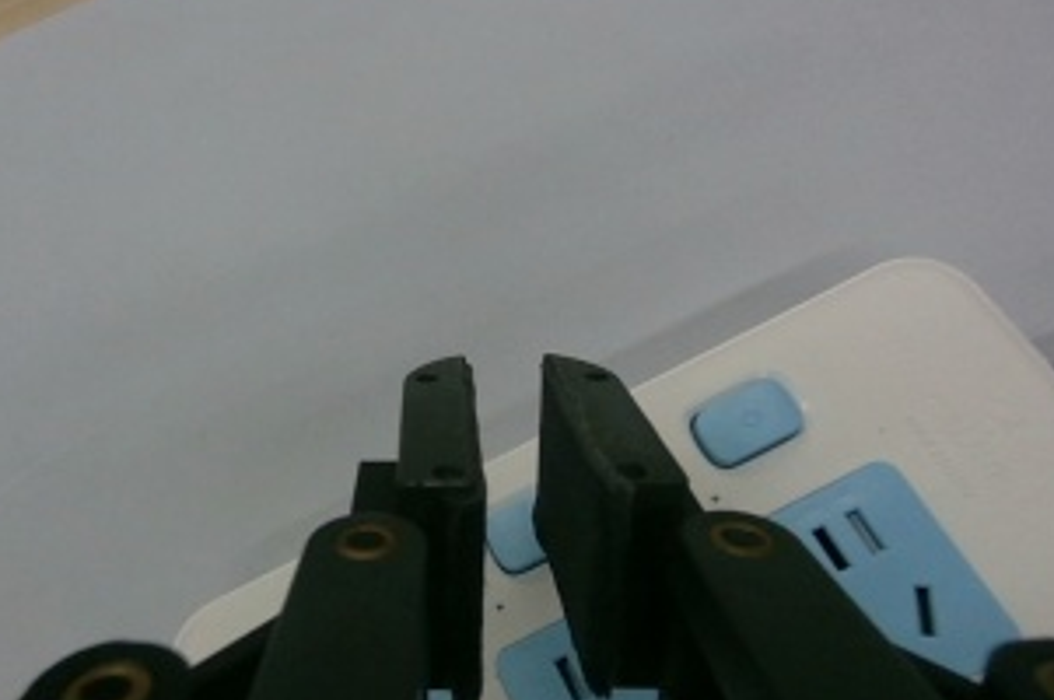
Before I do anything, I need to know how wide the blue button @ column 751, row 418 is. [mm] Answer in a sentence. It measures about 11 mm.
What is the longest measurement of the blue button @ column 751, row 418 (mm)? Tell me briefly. 19 mm or so.
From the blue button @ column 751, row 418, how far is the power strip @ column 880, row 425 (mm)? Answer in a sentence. They're about 22 mm apart.
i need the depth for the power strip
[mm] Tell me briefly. 131 mm.
